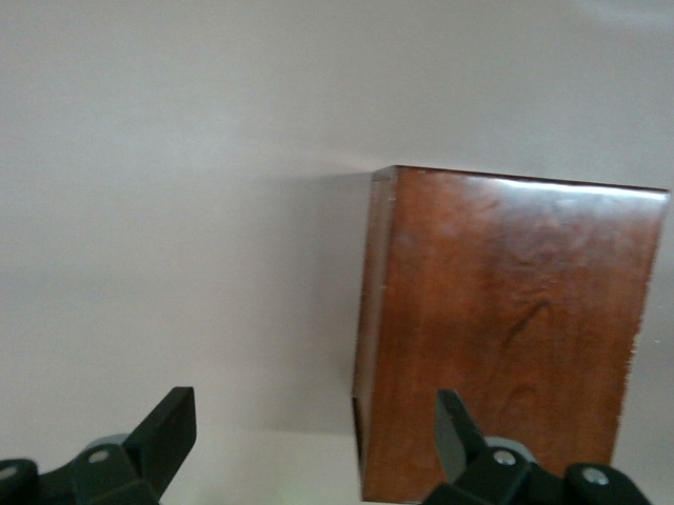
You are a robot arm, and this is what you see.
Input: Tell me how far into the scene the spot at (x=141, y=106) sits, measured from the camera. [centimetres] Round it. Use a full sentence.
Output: Relative to the camera, the spot at (x=141, y=106) sits at a depth of 56 centimetres.
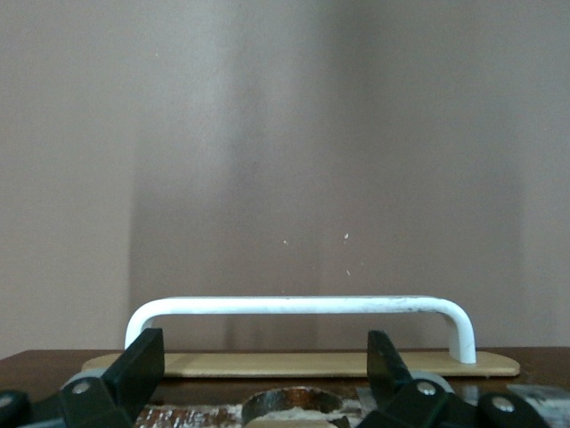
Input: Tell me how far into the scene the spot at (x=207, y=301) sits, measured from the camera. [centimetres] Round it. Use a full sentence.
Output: Relative to the camera, the spot at (x=207, y=301) sits at a depth of 18 centimetres.
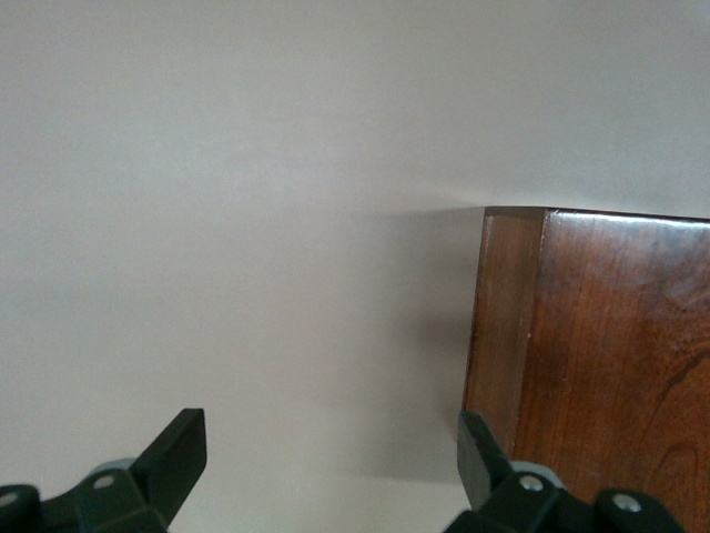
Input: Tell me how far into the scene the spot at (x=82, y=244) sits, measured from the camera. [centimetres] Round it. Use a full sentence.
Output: Relative to the camera, the spot at (x=82, y=244) sits at a depth of 61 centimetres.
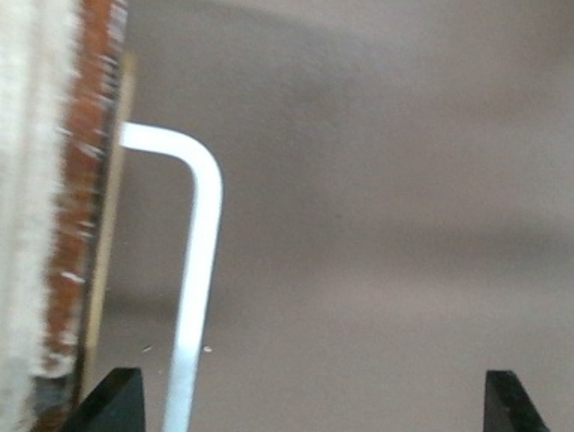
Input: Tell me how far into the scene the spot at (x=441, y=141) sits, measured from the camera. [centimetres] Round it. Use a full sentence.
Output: Relative to the camera, the spot at (x=441, y=141) sits at a depth of 34 centimetres.
